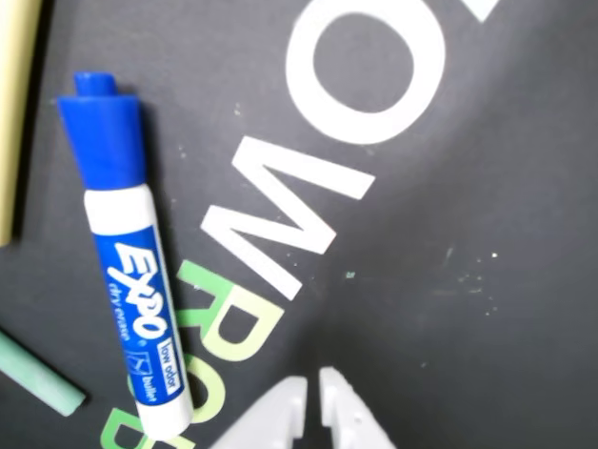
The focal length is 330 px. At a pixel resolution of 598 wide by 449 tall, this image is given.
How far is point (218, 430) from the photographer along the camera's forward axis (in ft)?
0.47

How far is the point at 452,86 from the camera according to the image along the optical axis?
8.8 centimetres

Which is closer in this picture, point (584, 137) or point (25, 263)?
point (584, 137)

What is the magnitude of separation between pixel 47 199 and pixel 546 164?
5.96 inches

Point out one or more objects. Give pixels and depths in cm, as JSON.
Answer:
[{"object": "blue marker", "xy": [130, 263], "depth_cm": 9.4}]

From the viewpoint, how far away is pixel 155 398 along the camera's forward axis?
0.367 ft

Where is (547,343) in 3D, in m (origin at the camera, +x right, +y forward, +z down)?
(0.088, 0.116, 0.042)

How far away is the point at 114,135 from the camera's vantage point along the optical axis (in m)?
0.08

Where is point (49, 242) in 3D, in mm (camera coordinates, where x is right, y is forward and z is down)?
(-85, 112, 6)

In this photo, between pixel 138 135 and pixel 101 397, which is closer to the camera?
pixel 138 135

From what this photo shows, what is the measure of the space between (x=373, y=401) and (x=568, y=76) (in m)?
0.12

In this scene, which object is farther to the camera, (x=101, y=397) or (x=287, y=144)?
(x=101, y=397)

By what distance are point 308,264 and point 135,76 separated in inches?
2.93

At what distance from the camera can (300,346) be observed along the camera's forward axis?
0.12m

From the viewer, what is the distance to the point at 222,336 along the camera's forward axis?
0.403 feet

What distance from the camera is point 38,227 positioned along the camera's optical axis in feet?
0.36

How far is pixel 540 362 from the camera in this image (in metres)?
0.12

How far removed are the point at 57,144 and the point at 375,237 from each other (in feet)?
0.33
